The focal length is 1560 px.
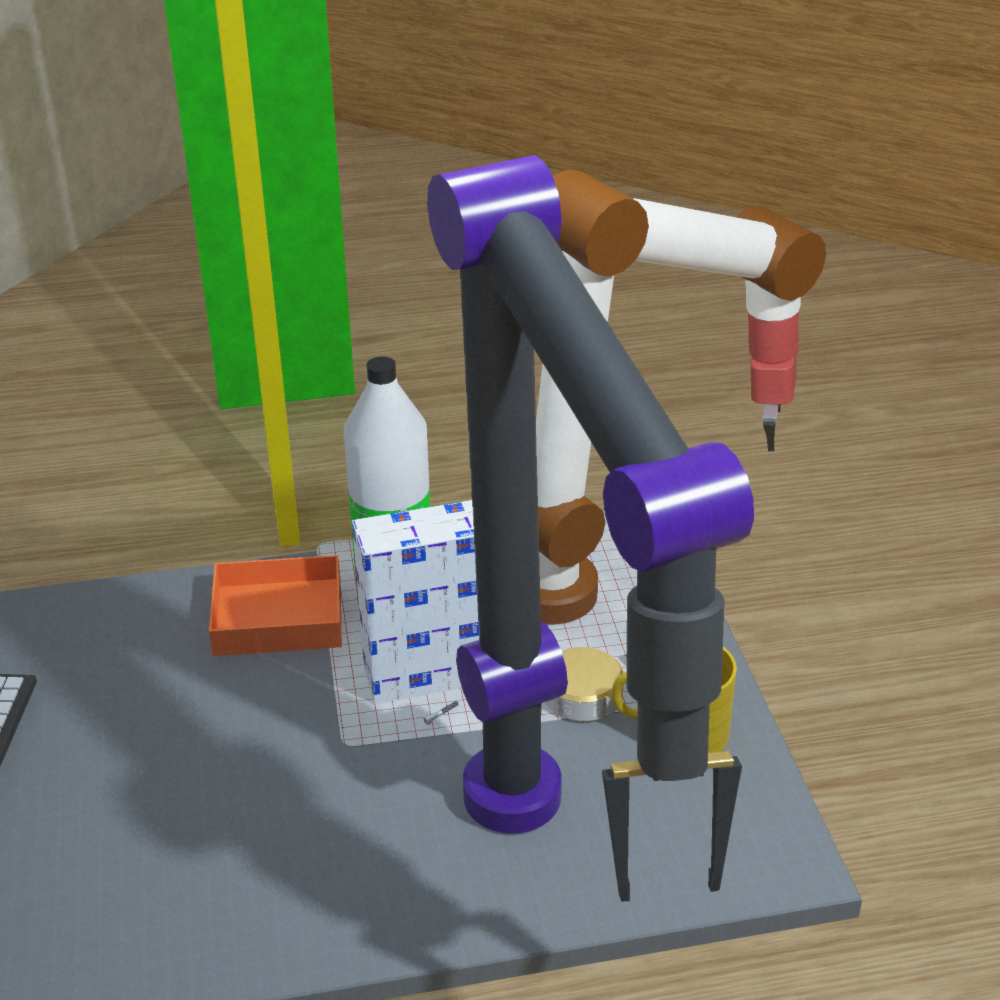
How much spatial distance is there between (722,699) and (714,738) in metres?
0.051

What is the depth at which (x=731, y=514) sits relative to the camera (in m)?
1.069

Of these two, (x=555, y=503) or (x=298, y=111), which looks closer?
(x=555, y=503)

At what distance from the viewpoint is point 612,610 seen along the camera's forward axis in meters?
1.766

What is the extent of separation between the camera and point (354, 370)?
3887mm

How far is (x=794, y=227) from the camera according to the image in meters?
1.707

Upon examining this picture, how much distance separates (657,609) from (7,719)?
0.822 m

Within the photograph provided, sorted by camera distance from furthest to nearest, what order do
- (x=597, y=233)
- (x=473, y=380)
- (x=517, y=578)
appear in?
(x=597, y=233), (x=517, y=578), (x=473, y=380)

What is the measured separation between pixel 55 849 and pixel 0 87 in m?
3.010

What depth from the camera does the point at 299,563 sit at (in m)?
1.793

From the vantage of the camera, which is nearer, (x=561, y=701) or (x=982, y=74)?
(x=561, y=701)

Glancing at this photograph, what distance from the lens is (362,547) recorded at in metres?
1.536

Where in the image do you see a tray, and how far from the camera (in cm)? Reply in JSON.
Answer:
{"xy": [276, 605], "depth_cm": 177.4}

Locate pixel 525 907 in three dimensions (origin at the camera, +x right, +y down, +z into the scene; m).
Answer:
(0.023, 0.373, 1.430)

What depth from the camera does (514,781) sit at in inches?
58.40

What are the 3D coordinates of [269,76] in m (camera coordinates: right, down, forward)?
(-0.487, -0.894, 3.296)

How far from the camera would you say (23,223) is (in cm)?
422.6

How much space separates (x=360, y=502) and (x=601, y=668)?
0.311 metres
